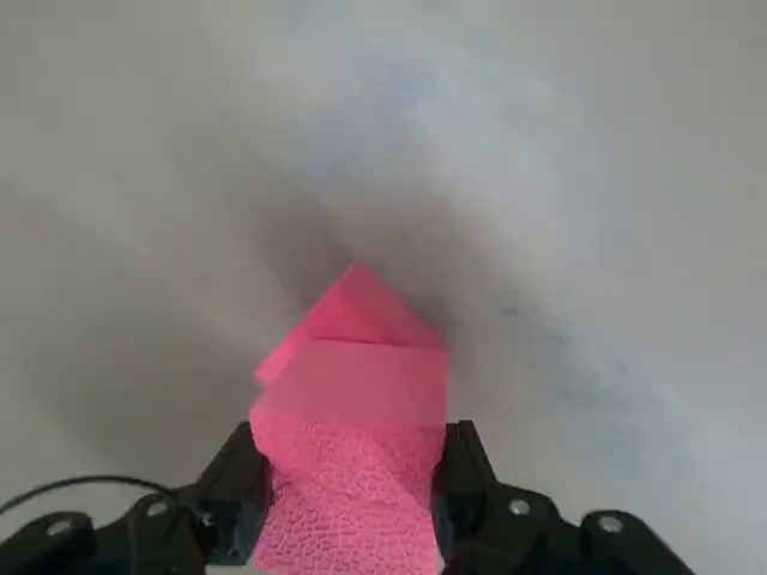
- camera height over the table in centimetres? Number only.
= 24.7
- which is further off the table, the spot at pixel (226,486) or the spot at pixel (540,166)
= spot at pixel (226,486)
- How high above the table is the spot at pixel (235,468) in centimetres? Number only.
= 15.2
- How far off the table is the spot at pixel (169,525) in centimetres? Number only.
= 17.6
